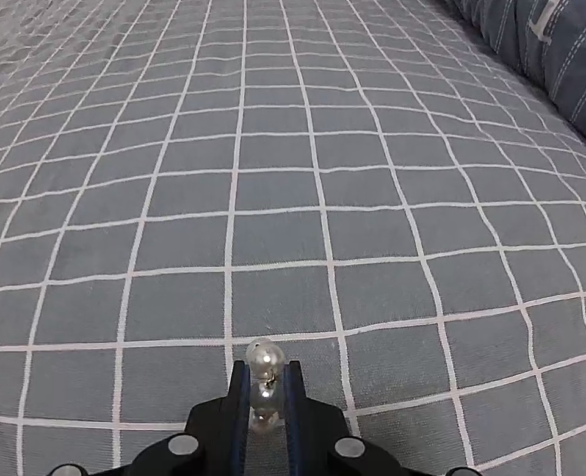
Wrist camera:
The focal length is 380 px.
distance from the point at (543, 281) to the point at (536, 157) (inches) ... 5.3
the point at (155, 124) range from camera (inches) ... 10.1
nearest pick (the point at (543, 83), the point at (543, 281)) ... point at (543, 281)
